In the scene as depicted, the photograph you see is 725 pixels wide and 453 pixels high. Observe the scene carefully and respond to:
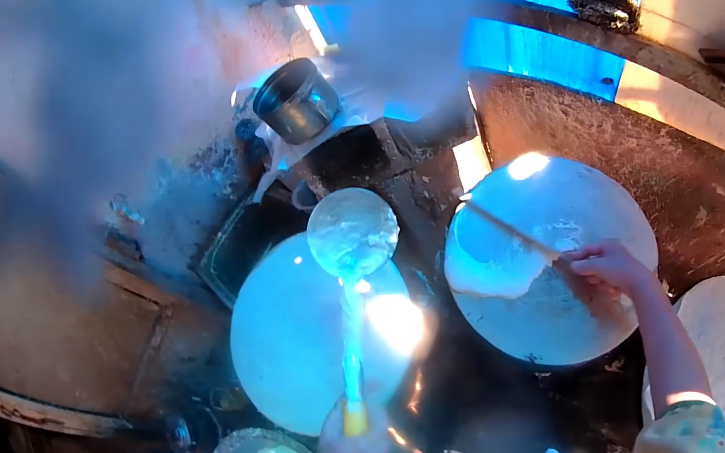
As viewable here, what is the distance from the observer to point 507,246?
0.504 m

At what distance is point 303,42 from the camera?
3.262 feet

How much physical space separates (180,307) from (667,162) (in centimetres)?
149.7

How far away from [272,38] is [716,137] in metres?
1.170

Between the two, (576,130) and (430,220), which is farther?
(430,220)

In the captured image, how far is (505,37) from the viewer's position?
59.8 cm

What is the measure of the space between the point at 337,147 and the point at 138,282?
2.544ft

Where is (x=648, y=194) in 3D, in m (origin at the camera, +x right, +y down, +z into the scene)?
(0.682, -0.089, 0.604)

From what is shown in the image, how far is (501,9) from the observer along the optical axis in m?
0.484

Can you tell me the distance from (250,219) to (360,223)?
29.83 inches

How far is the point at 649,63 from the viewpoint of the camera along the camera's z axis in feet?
1.125

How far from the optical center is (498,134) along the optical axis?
2.902 ft

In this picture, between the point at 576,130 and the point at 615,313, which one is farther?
the point at 576,130

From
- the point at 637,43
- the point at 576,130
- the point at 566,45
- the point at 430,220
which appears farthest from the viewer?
the point at 430,220

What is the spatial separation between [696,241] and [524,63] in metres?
0.648

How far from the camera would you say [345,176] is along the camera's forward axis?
728 millimetres

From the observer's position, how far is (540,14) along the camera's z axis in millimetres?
434

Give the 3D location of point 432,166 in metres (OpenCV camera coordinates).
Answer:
(0.158, -0.139, 0.762)

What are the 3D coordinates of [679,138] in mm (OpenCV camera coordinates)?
(599, -187, 426)

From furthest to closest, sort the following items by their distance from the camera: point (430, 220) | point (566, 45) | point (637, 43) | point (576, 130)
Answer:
point (430, 220), point (576, 130), point (566, 45), point (637, 43)

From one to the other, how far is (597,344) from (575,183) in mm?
283

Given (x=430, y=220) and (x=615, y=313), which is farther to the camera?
(x=430, y=220)

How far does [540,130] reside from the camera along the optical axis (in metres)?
0.742
